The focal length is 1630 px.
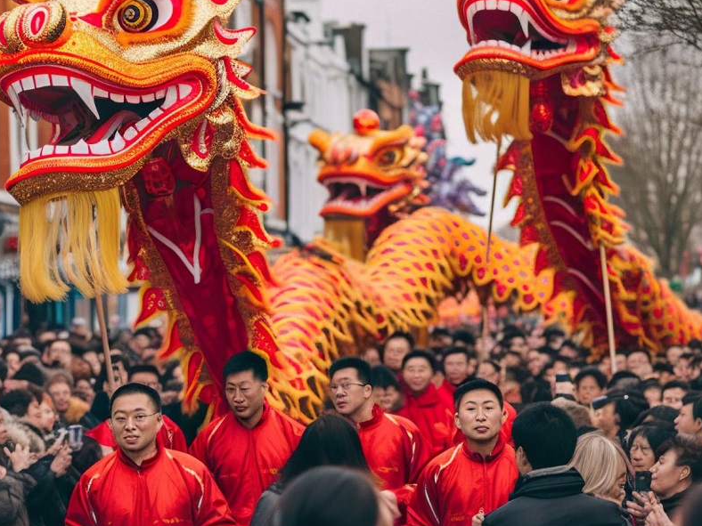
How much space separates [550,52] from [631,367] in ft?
13.1

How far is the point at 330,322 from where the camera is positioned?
425 inches

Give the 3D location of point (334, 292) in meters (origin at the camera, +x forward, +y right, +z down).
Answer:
(11.28, -0.11, 0.20)

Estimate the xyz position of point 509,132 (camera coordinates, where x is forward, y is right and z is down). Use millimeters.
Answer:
(11022, 1066, -884)

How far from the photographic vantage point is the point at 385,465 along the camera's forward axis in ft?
24.9

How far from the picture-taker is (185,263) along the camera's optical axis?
844 cm

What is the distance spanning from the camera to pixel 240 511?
24.2ft

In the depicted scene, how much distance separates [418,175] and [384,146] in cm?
51

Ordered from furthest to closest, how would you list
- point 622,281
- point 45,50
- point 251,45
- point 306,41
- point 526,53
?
point 306,41
point 251,45
point 622,281
point 526,53
point 45,50

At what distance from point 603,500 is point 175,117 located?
309 centimetres

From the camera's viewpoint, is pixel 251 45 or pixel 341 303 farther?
pixel 251 45

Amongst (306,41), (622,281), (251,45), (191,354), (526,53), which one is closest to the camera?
(191,354)

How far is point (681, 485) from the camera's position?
616 centimetres

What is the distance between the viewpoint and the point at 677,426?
7.85 m

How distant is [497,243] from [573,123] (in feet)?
12.3

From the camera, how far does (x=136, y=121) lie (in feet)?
24.7

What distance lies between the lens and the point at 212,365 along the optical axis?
875cm

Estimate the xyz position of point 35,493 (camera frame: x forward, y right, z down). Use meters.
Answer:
(8.06, -1.57, 1.15)

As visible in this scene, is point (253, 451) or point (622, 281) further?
point (622, 281)

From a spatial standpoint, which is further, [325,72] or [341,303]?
[325,72]

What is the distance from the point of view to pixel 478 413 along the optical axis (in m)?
6.57

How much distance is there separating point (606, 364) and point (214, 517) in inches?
325

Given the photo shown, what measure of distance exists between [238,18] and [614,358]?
83.7ft
